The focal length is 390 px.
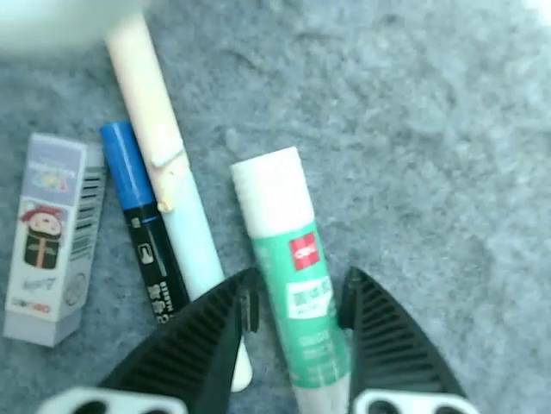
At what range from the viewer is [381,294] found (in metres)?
0.108

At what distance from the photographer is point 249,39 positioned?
0.116 m

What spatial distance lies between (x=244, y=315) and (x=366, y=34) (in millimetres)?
91

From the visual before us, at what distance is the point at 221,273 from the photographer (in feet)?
0.399

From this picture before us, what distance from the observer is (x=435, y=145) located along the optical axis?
0.121 meters

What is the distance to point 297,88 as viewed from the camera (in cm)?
11.8

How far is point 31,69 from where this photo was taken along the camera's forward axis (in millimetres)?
117

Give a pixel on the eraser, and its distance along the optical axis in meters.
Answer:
(52, 238), 0.109 meters

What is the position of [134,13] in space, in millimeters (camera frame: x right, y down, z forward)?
(-41, -53, 107)

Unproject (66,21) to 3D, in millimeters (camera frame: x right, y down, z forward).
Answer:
(-65, -55, 115)

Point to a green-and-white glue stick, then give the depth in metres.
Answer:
(281,207), 0.108 metres

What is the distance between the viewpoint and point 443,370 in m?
0.084

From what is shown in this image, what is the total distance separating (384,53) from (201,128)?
0.060 metres

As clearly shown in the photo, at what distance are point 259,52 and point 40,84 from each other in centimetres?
6.7

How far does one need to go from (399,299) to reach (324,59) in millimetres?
80

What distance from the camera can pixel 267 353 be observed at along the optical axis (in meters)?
0.130
